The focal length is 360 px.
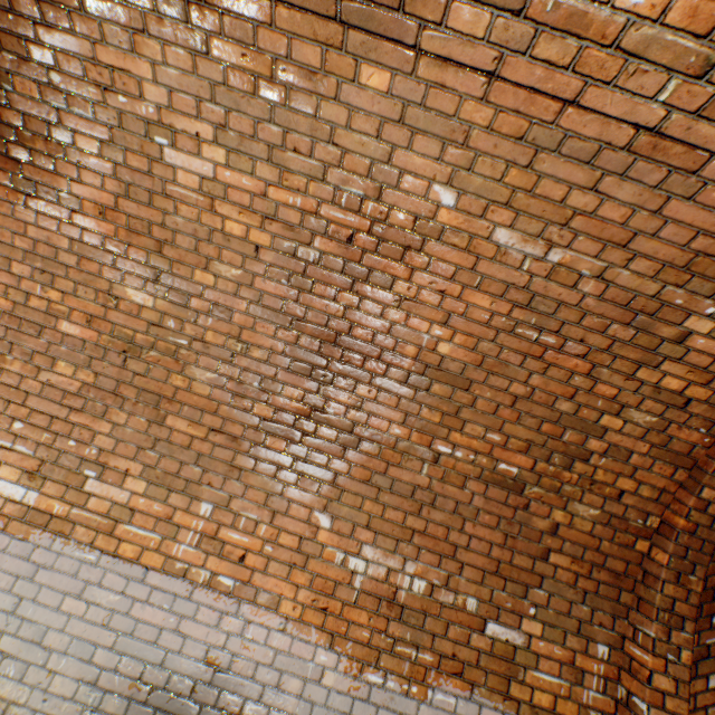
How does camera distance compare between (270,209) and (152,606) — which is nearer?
(270,209)

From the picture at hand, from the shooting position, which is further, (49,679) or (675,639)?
(675,639)

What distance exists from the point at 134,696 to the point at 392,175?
327cm

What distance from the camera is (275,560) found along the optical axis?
2355mm

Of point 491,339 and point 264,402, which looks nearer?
point 491,339

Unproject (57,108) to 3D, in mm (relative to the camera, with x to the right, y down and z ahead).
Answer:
(-1680, -1392, 2002)

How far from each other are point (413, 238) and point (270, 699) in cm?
285

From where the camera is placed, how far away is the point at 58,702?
2043 millimetres

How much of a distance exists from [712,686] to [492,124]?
12.5 feet

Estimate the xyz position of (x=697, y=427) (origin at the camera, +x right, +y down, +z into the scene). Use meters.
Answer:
(2.15, 0.44, 2.26)

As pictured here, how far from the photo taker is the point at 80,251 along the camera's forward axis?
2387mm

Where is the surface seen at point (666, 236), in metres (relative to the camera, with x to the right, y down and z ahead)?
(1.47, -0.58, 1.71)

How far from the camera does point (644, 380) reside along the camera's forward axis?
7.17ft

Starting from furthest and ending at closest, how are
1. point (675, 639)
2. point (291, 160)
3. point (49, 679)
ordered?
1. point (675, 639)
2. point (49, 679)
3. point (291, 160)

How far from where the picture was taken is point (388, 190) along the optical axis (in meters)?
1.88

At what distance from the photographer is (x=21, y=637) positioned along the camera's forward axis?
212cm

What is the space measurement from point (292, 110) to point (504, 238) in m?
1.25

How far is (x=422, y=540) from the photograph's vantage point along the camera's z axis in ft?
8.04

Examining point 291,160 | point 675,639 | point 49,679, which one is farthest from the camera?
point 675,639

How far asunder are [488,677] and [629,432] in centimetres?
182

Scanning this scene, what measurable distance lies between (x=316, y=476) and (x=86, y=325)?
1911 millimetres

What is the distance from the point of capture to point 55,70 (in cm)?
188

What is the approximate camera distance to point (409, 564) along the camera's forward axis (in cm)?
241
